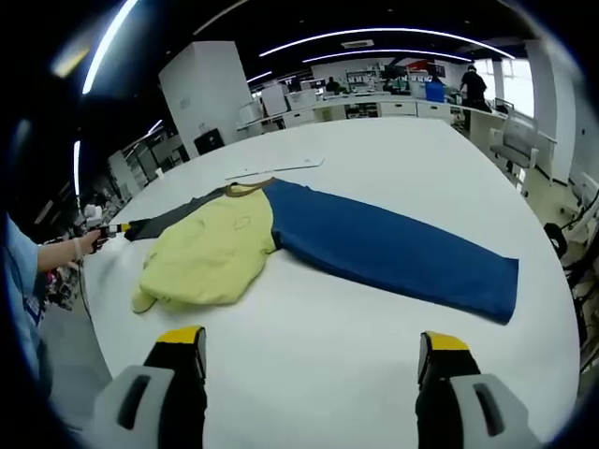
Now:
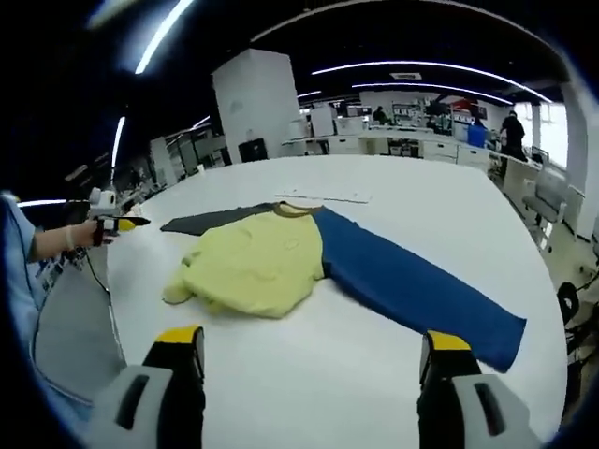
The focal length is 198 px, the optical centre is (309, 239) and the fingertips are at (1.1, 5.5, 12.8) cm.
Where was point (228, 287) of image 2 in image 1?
[182, 282]
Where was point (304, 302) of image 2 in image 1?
[258, 279]
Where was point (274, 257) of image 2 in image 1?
[225, 240]
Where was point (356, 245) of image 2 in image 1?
[308, 209]
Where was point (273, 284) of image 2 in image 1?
[226, 268]
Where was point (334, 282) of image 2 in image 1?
[287, 252]
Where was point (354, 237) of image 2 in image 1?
[305, 201]
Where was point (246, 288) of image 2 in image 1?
[199, 278]
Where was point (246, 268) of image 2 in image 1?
[199, 258]
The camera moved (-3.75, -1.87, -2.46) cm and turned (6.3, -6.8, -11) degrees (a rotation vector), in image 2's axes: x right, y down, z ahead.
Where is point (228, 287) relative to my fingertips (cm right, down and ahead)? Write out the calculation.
In image 1: (182, 282)
Lens distortion: too large to triangulate
Depth by eye ≈ 24.1 cm
Right of the camera ≈ -10.7 cm
Down from the camera ≈ 6.4 cm
From the fingertips = (right, down, depth) - fingertips = (-10.7, 6.4, 24.1) - (1.1, 5.5, 12.8) = (-11.8, 0.9, 11.3) cm
Would closing now pinch that exact spot? no
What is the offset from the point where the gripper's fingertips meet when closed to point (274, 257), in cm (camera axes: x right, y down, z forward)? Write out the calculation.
In image 1: (225, 240)
Lens distortion: too large to triangulate
Depth by eye ≈ 32.1 cm
Right of the camera = (x - centre x) · depth / focal length = (274 - 309) · 32.1 / 198 = -5.7 cm
Down from the camera = (y - centre y) · depth / focal length = (257 - 239) · 32.1 / 198 = 2.9 cm
From the fingertips = (right, down, depth) - fingertips = (-5.7, 2.9, 32.1) - (1.1, 5.5, 12.8) = (-6.8, -2.6, 19.3) cm
Would closing now pinch that exact spot? no
